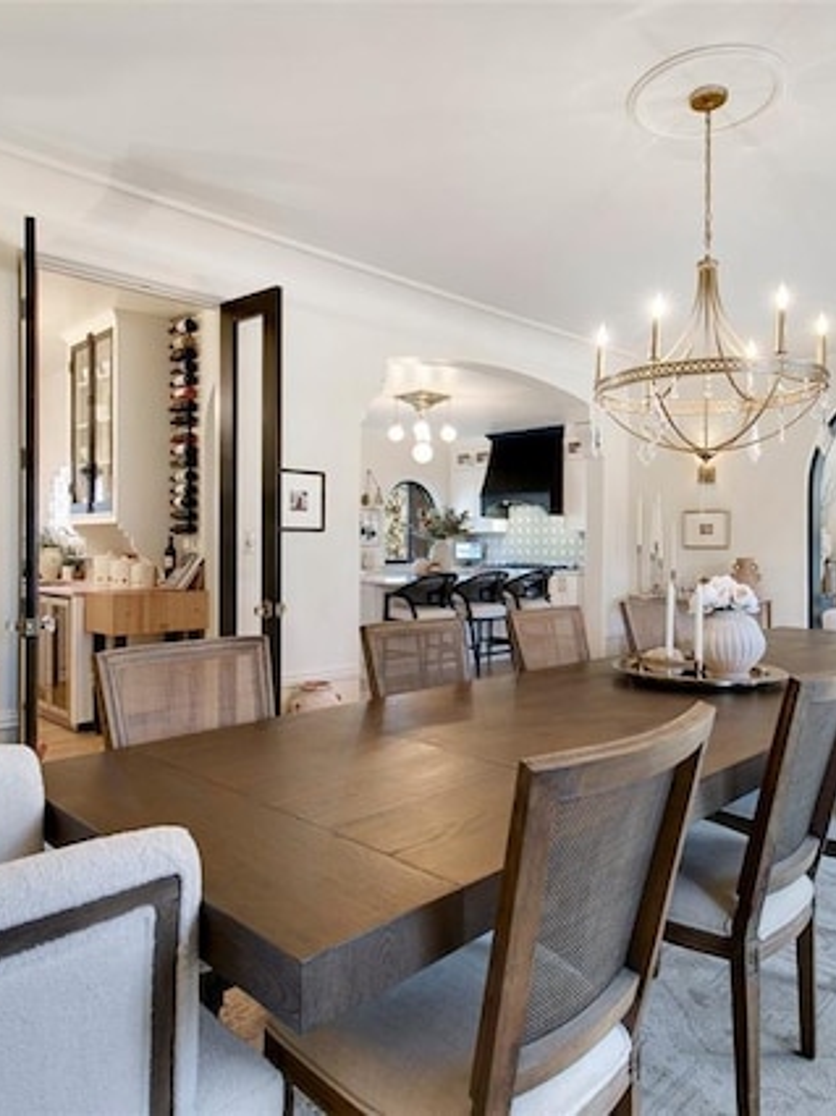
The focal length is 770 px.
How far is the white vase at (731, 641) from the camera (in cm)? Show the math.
Edge pixels: (735, 609), (735, 681)
Physical span ≈ 23.3 cm
Apparent span = 681 - 609 = 72 px
Distance from the camera = focal length × physical span / apparent span = 770 × 23.3 / 72 = 249.2 cm
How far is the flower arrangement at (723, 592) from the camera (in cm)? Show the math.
Edge pixels: (695, 596), (759, 598)
Physical span ≈ 22.8 cm
Apparent span = √((759 - 695)² + (598 - 596)²) = 64 px
Distance from the camera = focal length × physical span / apparent span = 770 × 22.8 / 64 = 274.3 cm
